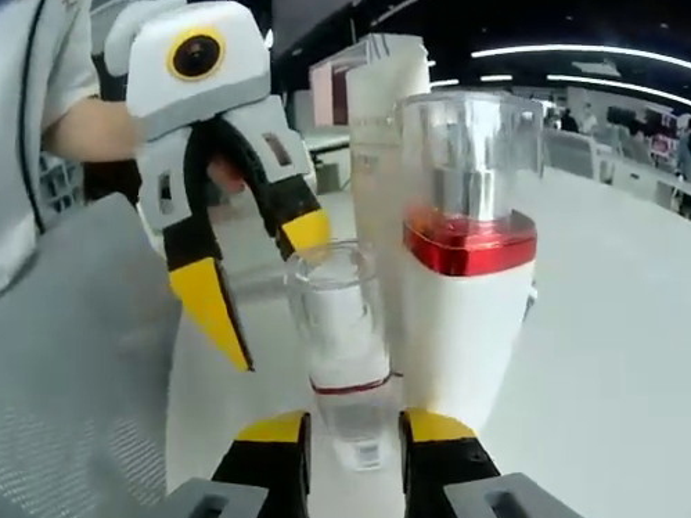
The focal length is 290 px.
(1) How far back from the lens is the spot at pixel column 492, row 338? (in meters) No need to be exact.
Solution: The camera is 0.08 meters from the spot at pixel column 492, row 338.
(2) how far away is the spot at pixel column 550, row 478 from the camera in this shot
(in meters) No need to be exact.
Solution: The spot at pixel column 550, row 478 sits about 0.10 meters away.
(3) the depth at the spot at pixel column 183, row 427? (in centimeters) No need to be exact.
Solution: 16 centimeters from the camera.
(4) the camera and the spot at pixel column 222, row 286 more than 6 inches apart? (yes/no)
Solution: No
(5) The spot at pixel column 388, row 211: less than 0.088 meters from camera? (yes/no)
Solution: No
